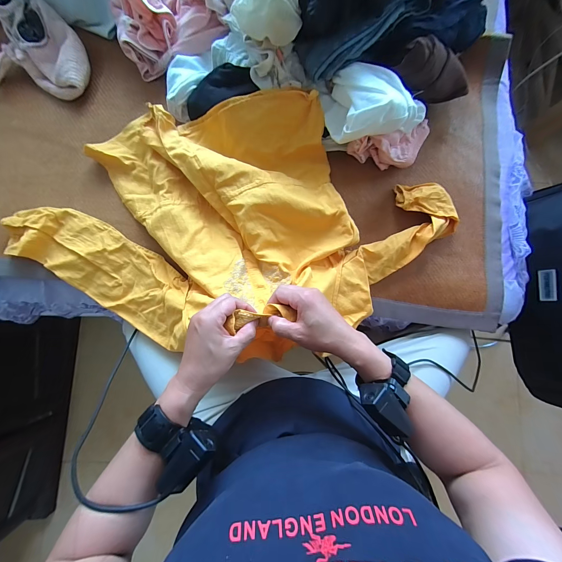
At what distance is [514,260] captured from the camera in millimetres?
557

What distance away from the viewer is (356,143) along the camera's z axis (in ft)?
1.694

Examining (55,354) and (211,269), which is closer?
(211,269)

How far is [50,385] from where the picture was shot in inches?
35.16

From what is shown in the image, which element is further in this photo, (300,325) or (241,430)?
(241,430)

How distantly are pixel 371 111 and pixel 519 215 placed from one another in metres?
0.416

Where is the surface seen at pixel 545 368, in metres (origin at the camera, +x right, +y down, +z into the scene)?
(0.610, 0.201, 0.610)

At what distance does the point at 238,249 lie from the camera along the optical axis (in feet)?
1.681

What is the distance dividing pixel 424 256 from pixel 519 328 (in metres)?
0.342

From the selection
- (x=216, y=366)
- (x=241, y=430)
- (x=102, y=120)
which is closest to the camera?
(x=216, y=366)

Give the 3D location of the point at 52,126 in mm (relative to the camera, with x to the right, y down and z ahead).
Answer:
(-506, -343, 588)

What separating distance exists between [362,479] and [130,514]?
250 millimetres

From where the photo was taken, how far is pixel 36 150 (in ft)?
1.898

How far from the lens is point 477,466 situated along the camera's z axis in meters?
0.293

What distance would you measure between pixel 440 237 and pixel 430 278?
0.279 feet

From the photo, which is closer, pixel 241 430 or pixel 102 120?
pixel 241 430

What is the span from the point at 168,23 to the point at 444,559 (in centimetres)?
85.7

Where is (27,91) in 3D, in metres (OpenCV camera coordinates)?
(-0.571, -0.427, 0.595)

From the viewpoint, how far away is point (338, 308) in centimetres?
48.5

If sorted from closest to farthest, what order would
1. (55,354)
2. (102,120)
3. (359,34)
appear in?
1. (359,34)
2. (102,120)
3. (55,354)

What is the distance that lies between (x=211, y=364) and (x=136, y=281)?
33.7 cm

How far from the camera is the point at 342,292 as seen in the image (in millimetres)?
484

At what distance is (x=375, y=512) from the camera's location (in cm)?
20.2
